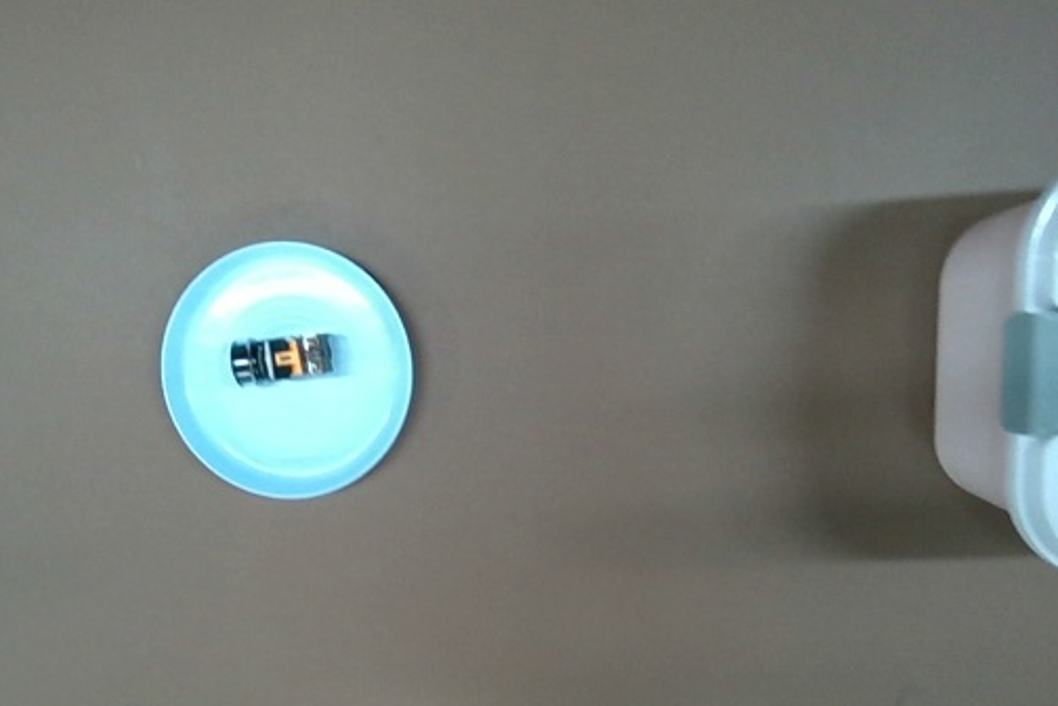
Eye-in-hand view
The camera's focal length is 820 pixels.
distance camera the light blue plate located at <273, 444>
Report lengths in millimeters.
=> 606 millimeters.
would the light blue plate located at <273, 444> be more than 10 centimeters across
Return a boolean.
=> True
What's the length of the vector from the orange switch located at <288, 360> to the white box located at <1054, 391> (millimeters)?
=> 453 millimeters.
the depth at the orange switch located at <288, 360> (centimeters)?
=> 56.6 centimeters.
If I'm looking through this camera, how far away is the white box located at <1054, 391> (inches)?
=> 16.7 inches.
